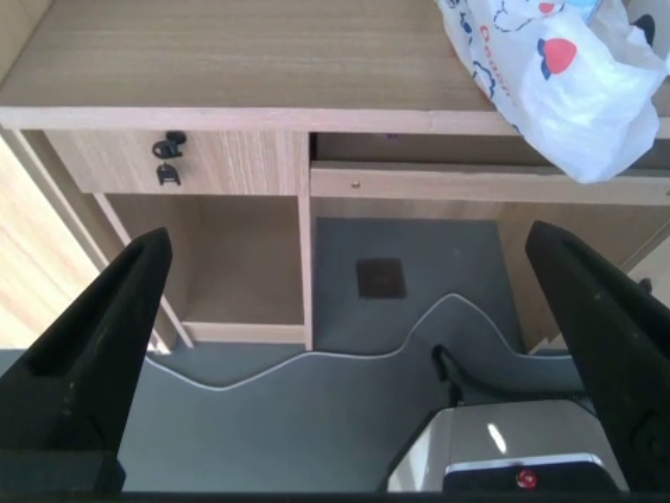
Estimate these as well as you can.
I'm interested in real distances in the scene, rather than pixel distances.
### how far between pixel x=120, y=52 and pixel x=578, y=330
528mm.

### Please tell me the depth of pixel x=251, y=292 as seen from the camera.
987mm.

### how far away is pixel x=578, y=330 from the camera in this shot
112mm.

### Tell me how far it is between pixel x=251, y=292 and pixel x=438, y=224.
557mm.

